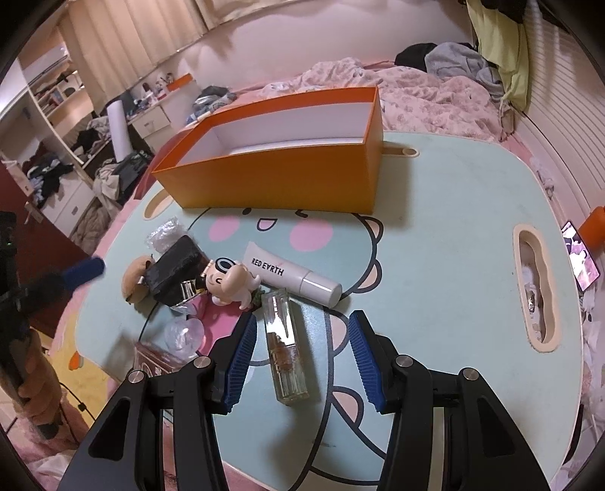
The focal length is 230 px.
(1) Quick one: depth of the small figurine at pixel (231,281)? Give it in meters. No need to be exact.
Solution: about 0.14 meters
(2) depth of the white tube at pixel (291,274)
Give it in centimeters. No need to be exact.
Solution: about 15 centimeters
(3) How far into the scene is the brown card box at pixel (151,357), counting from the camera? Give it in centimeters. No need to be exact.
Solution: about 14 centimeters
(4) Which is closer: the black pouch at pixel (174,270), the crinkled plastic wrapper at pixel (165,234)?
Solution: the black pouch
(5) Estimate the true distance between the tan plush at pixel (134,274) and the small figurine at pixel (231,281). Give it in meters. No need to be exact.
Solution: about 0.12 meters
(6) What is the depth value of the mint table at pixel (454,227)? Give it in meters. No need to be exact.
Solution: about 0.15 meters
